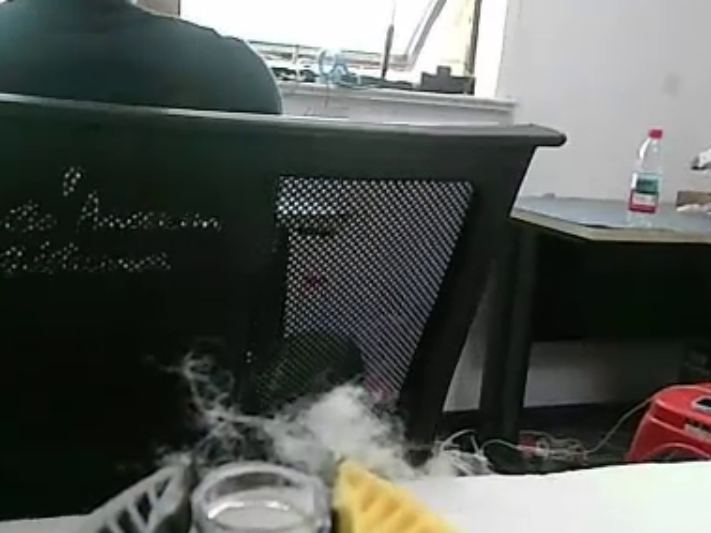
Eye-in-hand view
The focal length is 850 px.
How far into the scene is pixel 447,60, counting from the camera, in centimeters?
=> Roughly 269.7 cm
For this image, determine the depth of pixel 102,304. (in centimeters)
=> Roughly 51.0 cm
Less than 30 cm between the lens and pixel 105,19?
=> No
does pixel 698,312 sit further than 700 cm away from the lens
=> No
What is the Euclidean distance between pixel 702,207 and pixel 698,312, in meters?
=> Roughly 0.345 m
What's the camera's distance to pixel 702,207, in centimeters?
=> Roughly 262.6 cm
